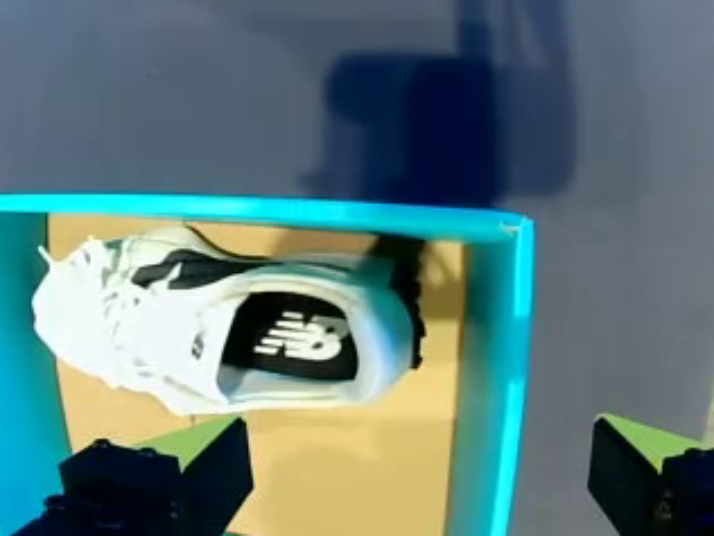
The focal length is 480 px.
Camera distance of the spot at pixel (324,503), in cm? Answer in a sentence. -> In this image, the depth of the spot at pixel (324,503) is roughly 36.3 cm.
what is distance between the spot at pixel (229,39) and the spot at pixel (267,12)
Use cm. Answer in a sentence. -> The direct distance between the spot at pixel (229,39) and the spot at pixel (267,12) works out to 3.6 cm.
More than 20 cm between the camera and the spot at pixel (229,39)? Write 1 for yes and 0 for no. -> 1
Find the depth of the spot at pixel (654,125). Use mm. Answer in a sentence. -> The camera sees the spot at pixel (654,125) at a depth of 313 mm.
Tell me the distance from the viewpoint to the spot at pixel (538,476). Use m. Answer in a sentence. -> The camera is separated from the spot at pixel (538,476) by 0.353 m.
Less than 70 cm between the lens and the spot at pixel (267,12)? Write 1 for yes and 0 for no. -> 1
